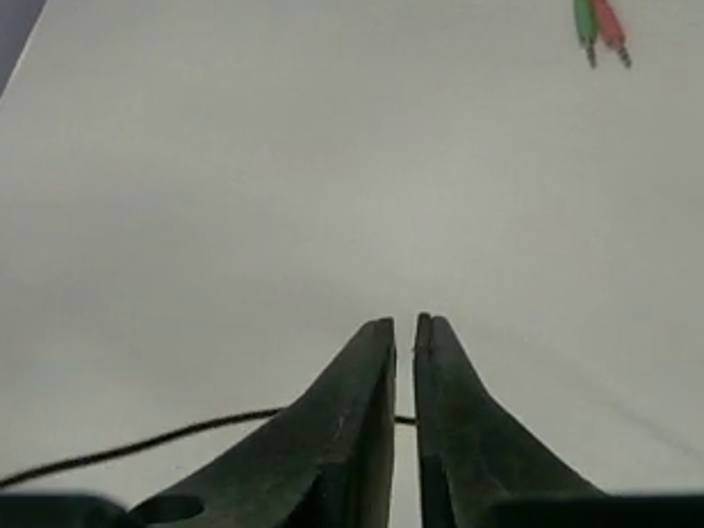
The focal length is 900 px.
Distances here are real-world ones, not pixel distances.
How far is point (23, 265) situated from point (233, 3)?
0.225 meters

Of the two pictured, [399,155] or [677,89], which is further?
[399,155]

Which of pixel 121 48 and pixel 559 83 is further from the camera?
pixel 121 48

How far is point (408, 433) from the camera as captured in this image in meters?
0.095

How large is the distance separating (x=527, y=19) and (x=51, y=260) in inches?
13.85

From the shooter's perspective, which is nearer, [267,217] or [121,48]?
[267,217]

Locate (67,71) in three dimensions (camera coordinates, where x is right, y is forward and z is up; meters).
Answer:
(-0.209, 0.678, 0.142)

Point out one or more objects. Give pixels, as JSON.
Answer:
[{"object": "thin black cable", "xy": [117, 454]}]

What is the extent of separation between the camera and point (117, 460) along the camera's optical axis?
20.12 inches

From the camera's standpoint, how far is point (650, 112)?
379 mm

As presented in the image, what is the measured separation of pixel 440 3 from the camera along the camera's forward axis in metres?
0.475

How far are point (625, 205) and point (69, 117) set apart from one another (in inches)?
16.96

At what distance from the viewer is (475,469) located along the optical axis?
0.274 feet

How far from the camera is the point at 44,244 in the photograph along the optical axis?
2.032 ft

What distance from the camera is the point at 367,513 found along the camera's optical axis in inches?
3.33

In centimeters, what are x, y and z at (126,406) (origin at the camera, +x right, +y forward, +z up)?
(-12.5, 52.0, -7.9)

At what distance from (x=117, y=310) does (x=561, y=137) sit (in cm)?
29.1

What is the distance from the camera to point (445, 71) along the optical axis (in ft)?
1.500
